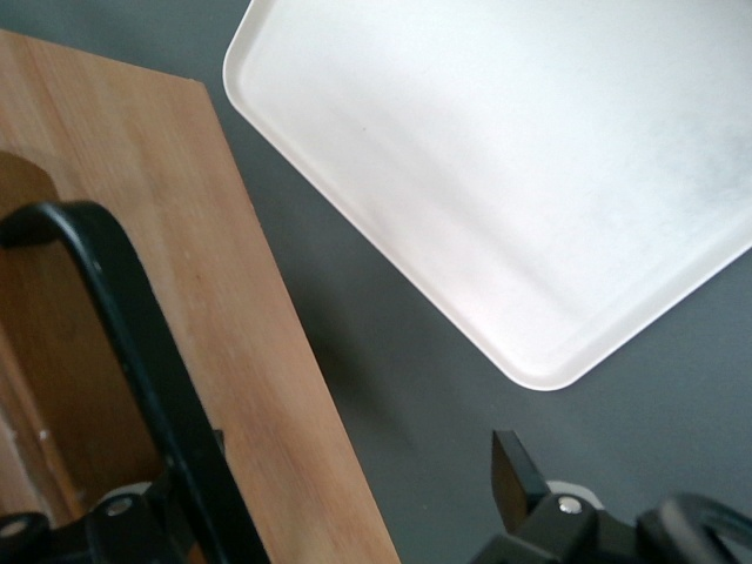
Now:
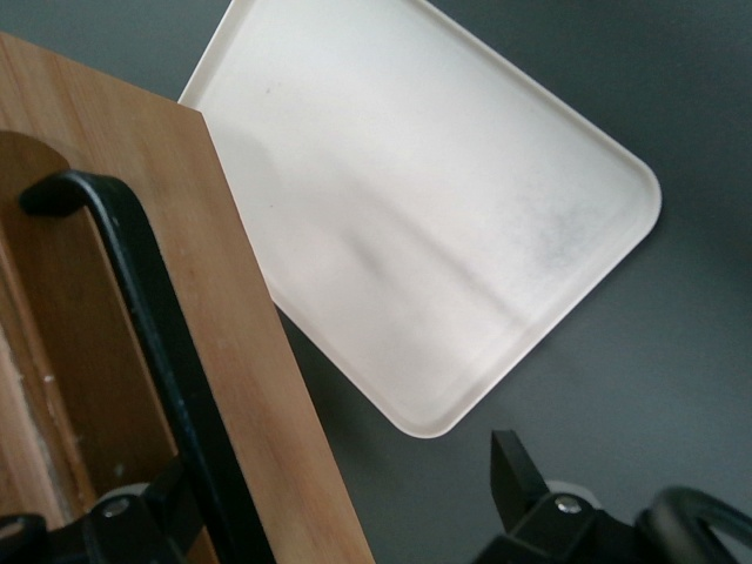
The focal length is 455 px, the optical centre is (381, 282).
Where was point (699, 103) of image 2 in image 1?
out of view
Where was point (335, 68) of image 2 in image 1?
out of view
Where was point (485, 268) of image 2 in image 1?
[630, 202]
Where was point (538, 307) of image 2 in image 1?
[694, 248]
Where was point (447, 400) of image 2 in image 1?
[568, 349]
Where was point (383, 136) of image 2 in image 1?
[509, 41]
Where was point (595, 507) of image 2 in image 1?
on the gripper
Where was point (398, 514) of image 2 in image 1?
hidden
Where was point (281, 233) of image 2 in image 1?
[376, 160]
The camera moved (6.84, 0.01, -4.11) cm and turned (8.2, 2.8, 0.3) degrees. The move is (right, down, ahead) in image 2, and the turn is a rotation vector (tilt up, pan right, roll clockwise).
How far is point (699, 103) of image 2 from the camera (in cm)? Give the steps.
Match in image 1: out of view, so can't triangulate
Estimated depth ≈ 28.9 cm
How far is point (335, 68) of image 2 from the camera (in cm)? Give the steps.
Match in image 1: out of view, so can't triangulate
Estimated depth ≈ 37.5 cm
